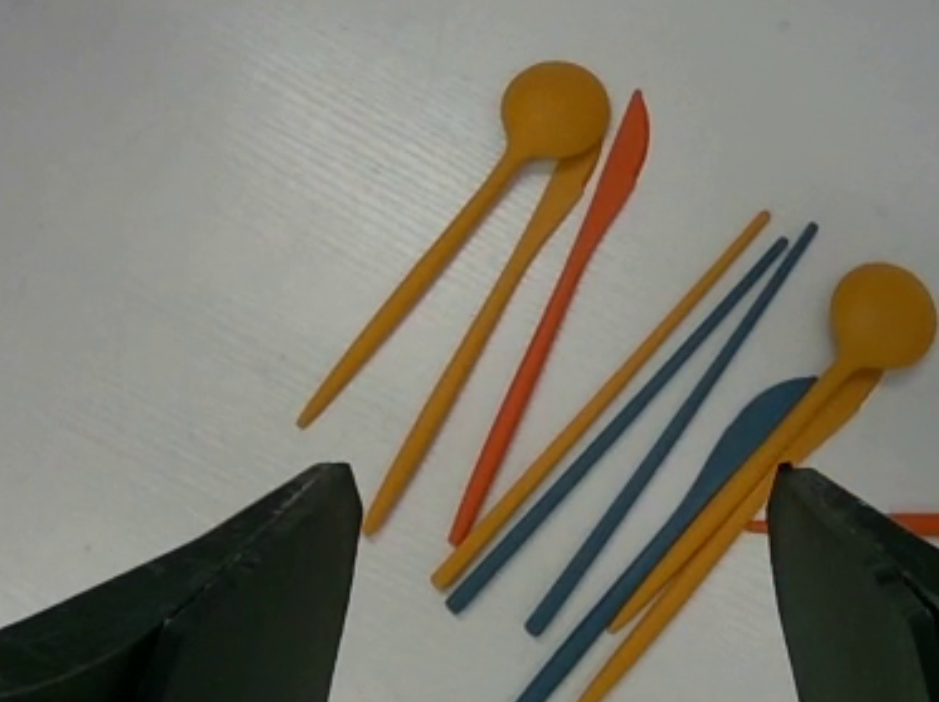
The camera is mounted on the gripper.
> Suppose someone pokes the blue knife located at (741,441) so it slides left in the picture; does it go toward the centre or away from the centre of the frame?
Toward the centre
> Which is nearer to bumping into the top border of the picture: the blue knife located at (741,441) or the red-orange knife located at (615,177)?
The red-orange knife
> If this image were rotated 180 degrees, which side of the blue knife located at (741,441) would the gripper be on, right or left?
Right
